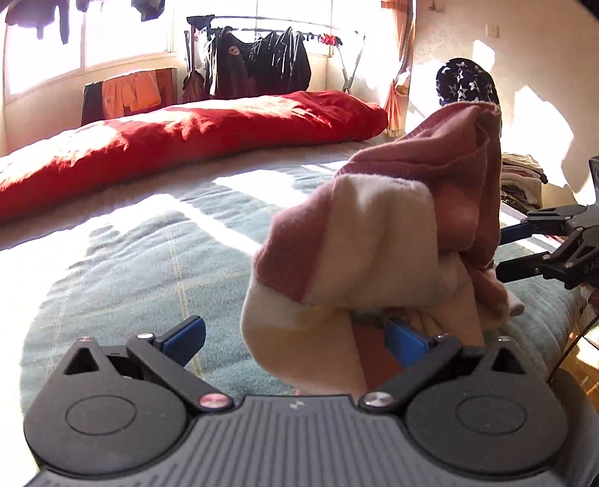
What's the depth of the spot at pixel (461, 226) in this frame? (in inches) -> 7.0 inches
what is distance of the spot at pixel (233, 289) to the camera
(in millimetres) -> 291 millimetres
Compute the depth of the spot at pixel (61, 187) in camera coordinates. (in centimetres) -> 47.9 centimetres
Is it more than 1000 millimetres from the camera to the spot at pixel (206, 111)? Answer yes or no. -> no
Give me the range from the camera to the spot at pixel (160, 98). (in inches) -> 55.3 inches
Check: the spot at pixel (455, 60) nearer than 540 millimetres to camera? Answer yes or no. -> no
